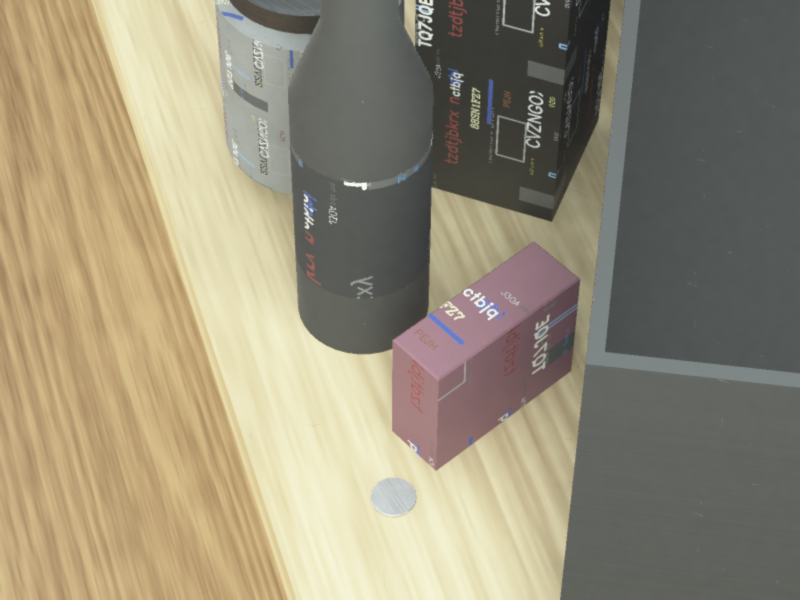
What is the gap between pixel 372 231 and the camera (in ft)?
3.199

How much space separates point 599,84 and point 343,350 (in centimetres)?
18.6

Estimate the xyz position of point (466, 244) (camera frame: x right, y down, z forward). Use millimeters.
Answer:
(31, -26, 1081)

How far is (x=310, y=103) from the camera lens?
0.933 metres

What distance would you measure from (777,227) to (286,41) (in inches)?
9.83

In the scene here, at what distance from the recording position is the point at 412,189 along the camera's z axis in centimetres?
96.7

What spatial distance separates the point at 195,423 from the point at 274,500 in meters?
0.857

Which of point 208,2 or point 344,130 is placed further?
point 208,2

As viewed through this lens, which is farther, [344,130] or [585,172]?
[585,172]

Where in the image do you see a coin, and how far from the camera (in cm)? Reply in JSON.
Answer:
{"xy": [393, 497], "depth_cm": 98.9}

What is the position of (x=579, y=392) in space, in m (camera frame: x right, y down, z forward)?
(0.080, 0.041, 1.027)

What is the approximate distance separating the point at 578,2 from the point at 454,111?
0.090 metres

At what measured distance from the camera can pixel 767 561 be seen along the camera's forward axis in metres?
0.834

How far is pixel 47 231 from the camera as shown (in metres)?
1.966

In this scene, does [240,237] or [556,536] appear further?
[240,237]

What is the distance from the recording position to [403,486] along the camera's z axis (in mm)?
992

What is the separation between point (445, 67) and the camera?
103.8 centimetres

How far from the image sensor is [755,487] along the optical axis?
80.0cm
